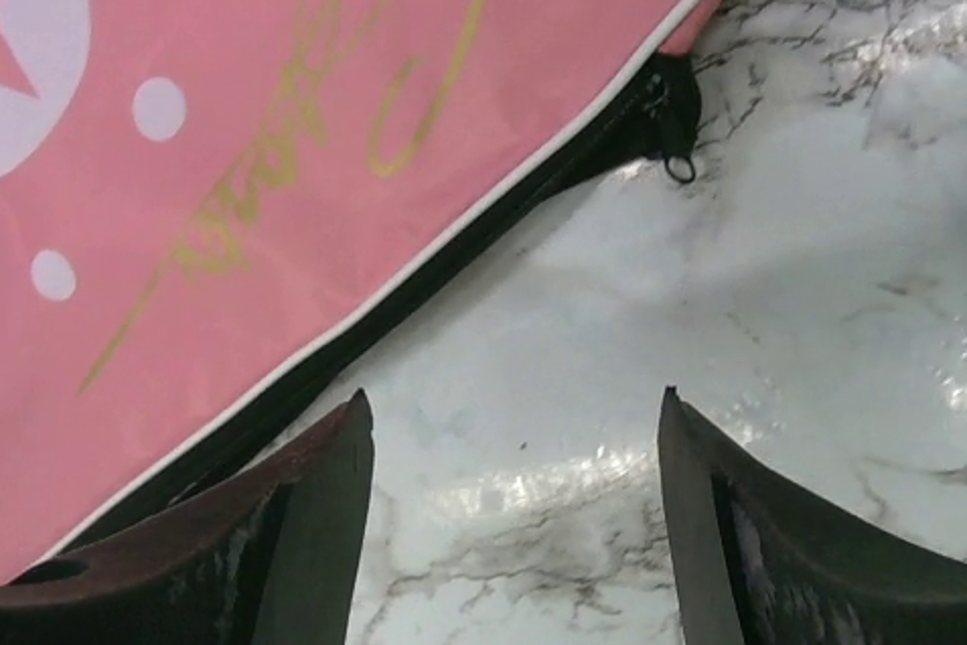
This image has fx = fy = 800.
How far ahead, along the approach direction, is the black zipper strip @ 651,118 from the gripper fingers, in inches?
The black zipper strip @ 651,118 is 3.4 in ahead.
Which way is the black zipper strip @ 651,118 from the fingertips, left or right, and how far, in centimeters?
For the black zipper strip @ 651,118: 3.3 cm right.
